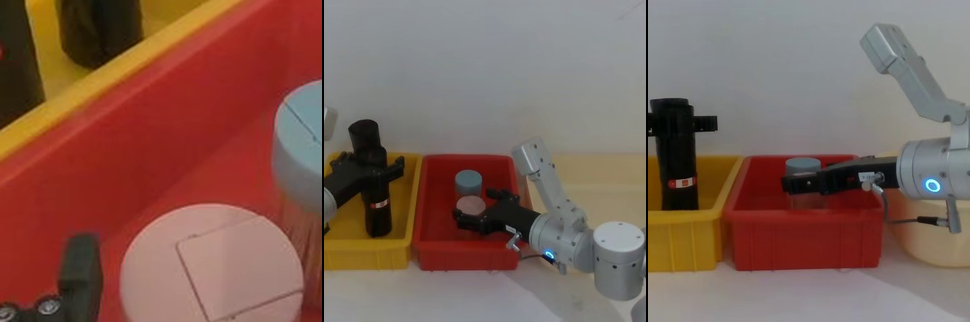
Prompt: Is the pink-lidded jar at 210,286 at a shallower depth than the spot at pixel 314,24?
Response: Yes

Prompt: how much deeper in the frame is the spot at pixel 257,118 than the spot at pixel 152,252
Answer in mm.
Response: 149

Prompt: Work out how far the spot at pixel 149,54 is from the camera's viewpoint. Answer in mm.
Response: 261

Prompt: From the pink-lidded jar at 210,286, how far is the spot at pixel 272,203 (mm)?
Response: 127

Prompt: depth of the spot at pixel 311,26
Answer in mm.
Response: 300

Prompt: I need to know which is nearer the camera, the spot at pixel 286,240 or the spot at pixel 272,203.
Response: spot at pixel 286,240

